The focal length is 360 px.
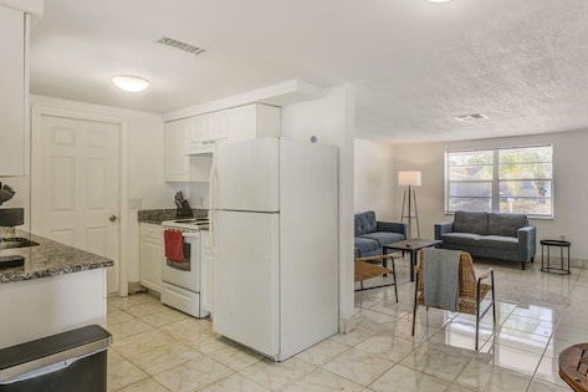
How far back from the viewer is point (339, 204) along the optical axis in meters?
3.33

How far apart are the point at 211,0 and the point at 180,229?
2596 mm

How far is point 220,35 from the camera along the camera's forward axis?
7.80 ft

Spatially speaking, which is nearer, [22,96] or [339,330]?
[22,96]

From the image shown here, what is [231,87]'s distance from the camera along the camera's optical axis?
359 centimetres

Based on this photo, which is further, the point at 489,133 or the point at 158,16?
the point at 489,133

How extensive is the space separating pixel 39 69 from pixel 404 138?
5434 mm

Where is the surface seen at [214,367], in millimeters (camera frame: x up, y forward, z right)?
(-1270, 2795, -573)

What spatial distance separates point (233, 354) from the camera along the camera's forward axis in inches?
118

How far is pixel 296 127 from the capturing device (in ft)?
12.2

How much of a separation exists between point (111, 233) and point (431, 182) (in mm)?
5623

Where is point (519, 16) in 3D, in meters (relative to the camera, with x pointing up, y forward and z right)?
(1.02, 1.92, 1.28)

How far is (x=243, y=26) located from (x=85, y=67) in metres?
1.61

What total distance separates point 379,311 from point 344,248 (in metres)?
0.98

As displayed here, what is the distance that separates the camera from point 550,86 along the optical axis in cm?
316

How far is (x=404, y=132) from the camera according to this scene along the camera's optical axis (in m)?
5.93

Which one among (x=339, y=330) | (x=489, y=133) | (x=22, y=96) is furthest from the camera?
(x=489, y=133)

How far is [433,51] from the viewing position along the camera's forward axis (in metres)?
2.47

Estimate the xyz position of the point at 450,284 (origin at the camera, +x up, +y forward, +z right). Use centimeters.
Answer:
(-74, 294, 132)

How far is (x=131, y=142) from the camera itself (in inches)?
186

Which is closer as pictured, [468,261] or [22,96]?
[22,96]

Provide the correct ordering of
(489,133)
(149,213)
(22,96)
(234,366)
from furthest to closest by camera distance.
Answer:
1. (489,133)
2. (149,213)
3. (234,366)
4. (22,96)

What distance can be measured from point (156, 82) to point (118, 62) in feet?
1.70
